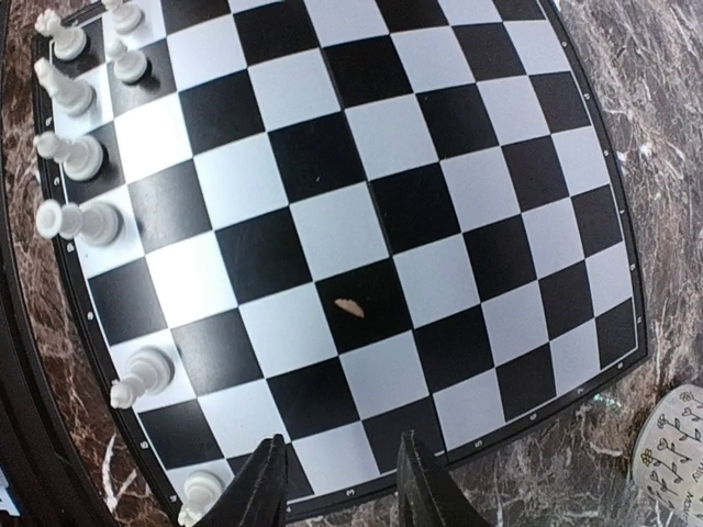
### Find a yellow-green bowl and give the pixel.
no yellow-green bowl visible

### Quick one: depth of the small tan fleck? (in cm) Just the number.
14.9

### Along the viewing direction, how far away is the point at [606, 413]? (in cm) Just the number.
18.5

